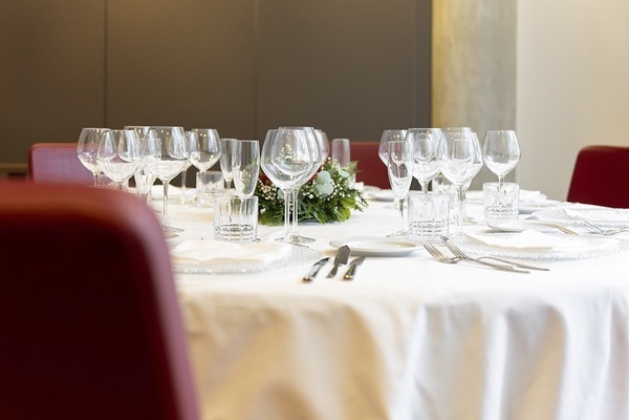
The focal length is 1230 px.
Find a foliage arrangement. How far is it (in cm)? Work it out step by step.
Location: (313, 196)
Edge pixels: (258, 205), (361, 191)
Apparent size = √((361 - 258)² + (205 - 191)²) = 104 px
True size ≈ 24.9 cm
Depth = focal length · true size / apparent size = 1230 · 24.9 / 104 = 294.5 cm
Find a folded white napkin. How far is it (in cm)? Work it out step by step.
Location: (228, 251)
Edge pixels: (171, 252), (287, 251)
Apparent size = √((287 - 171)² + (252 - 251)²) = 116 px
True size ≈ 21.1 cm
Depth = focal length · true size / apparent size = 1230 · 21.1 / 116 = 223.7 cm
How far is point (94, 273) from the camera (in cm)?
145.9
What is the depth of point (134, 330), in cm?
147.8
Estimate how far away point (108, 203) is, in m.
1.420
